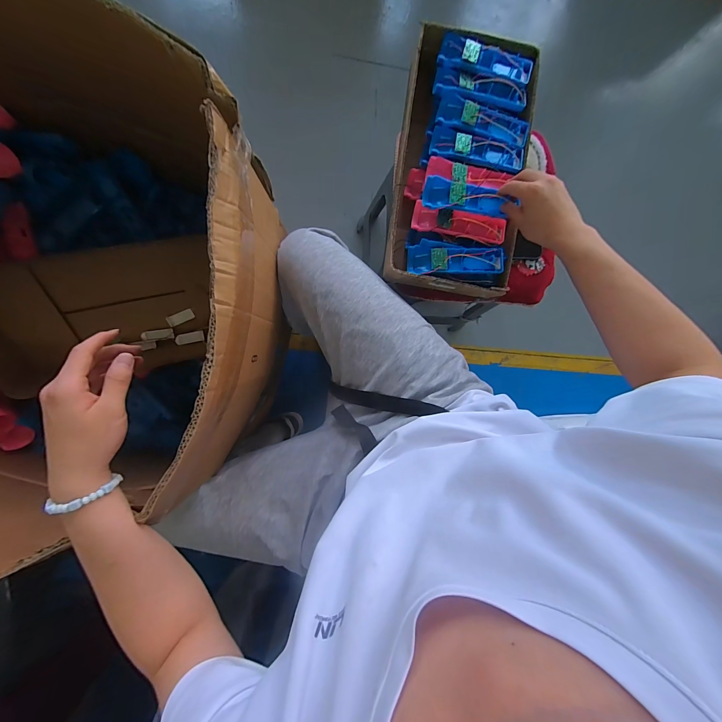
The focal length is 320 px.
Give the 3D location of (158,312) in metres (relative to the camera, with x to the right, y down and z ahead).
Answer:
(-0.414, -0.098, 0.644)

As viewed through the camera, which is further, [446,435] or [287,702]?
[446,435]

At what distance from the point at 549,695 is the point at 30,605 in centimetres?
94.7

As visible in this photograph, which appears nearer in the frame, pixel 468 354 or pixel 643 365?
pixel 643 365

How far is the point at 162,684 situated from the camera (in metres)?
0.310

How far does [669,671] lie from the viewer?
117 mm

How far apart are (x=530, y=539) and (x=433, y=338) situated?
33.5 centimetres

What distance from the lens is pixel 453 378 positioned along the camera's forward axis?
0.467 meters

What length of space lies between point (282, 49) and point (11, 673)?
196.2cm

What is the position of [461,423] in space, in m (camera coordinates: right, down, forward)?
(0.126, 0.079, 0.396)

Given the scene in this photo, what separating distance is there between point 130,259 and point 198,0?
115.5 centimetres

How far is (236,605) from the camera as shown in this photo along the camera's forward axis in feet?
3.034

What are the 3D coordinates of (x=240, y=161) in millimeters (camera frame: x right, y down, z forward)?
(-139, -231, 365)

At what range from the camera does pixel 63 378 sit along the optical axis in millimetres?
294

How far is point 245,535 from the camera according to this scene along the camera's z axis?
50.5cm

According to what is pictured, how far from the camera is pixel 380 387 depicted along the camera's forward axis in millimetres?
484

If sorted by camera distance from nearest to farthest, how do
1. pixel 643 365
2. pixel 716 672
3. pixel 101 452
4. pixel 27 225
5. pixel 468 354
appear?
pixel 716 672
pixel 101 452
pixel 643 365
pixel 27 225
pixel 468 354

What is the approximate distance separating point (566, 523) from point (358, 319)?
1.184 ft

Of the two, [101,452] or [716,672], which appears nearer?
[716,672]

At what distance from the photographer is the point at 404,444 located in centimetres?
39.2

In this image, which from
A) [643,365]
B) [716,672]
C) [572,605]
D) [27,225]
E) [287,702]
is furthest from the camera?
[27,225]

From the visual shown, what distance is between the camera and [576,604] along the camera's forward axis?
0.488ft

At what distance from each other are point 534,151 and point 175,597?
91.4 centimetres
